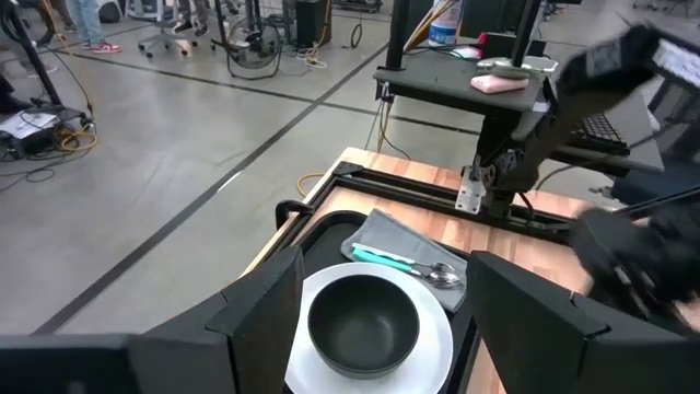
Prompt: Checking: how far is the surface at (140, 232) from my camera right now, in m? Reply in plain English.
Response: The scene depth at the surface at (140, 232) is 1.92 meters.

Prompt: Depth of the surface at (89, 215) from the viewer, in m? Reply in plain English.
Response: The surface at (89, 215) lies at roughly 2.02 meters from the camera.

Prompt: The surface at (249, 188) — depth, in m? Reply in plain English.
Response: The camera is separated from the surface at (249, 188) by 2.23 meters.

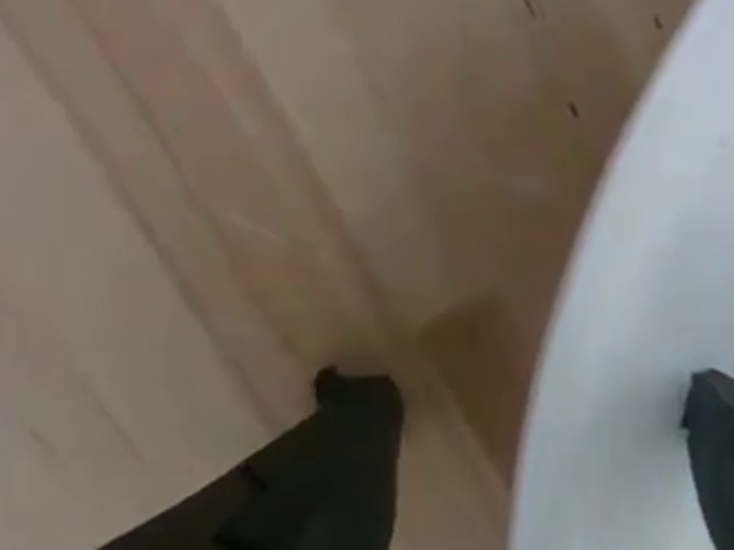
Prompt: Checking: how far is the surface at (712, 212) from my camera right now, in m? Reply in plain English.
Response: The scene depth at the surface at (712, 212) is 0.10 meters.

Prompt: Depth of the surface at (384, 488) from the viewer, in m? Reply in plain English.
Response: The surface at (384, 488) lies at roughly 0.09 meters from the camera.

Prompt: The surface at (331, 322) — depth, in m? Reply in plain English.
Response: The camera is separated from the surface at (331, 322) by 0.11 meters.

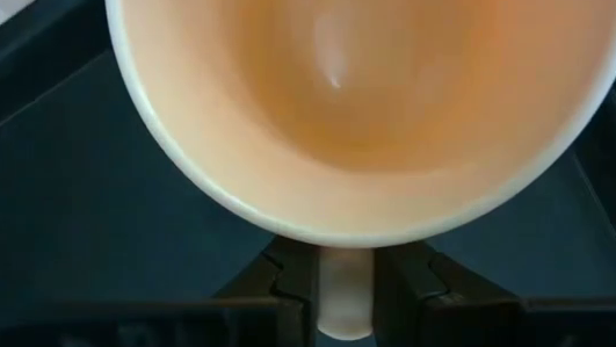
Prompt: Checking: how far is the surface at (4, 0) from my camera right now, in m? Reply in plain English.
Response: The scene depth at the surface at (4, 0) is 0.16 meters.

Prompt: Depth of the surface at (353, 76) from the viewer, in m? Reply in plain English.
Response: The surface at (353, 76) lies at roughly 0.13 meters from the camera.

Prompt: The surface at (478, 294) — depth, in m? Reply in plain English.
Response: The camera is separated from the surface at (478, 294) by 0.06 meters.

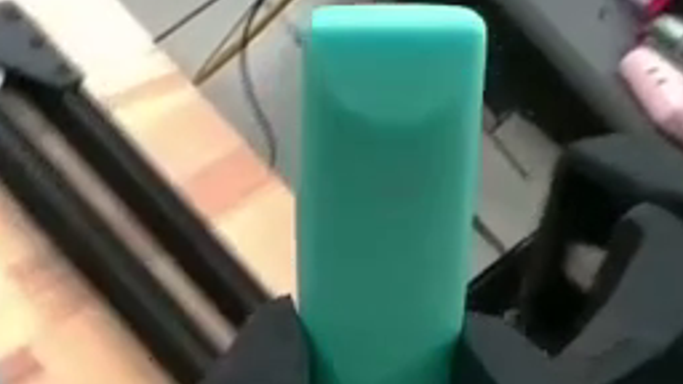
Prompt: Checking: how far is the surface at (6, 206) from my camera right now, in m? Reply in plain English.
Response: The scene depth at the surface at (6, 206) is 0.39 meters.

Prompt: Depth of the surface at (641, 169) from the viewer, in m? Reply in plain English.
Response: The surface at (641, 169) lies at roughly 0.21 meters from the camera.

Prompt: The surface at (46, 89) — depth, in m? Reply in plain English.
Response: The camera is separated from the surface at (46, 89) by 0.44 meters.

